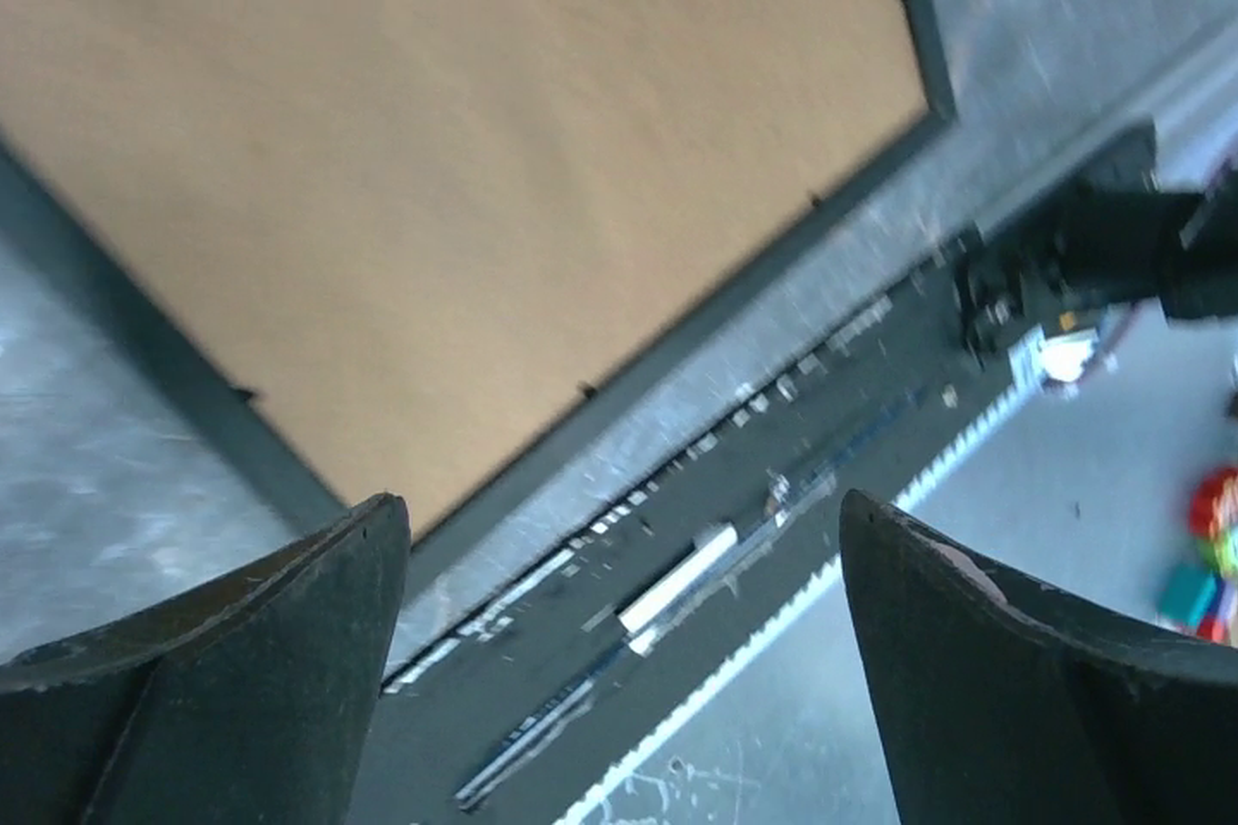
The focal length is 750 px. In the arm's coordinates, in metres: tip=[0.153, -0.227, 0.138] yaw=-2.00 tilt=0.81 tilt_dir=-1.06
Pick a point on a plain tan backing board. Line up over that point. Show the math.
Plain tan backing board: at (423, 193)
Going straight down, the gripper lands at: (426, 388)
Offset right in the image: about 0.004 m
Offset up in the image: about 0.064 m
Image right, in the arm's axes = (cos(yaw), sin(yaw)) = (cos(-2.00), sin(-2.00)) = (-0.416, -0.909)
Image up, in the arm's axes = (-sin(yaw), cos(yaw)) = (0.909, -0.416)
Move = offset right * image right + offset up * image up = 0.004 * (-0.416, -0.909) + 0.064 * (0.909, -0.416) = (0.057, -0.030) m
Target = tip + move = (0.153, -0.227) + (0.057, -0.030) = (0.210, -0.257) m
Length of the move = sqrt(0.057^2 + (-0.030)^2) = 0.064 m
Lined up before the move (within 0.02 m)? 0.064 >= 0.02, so no
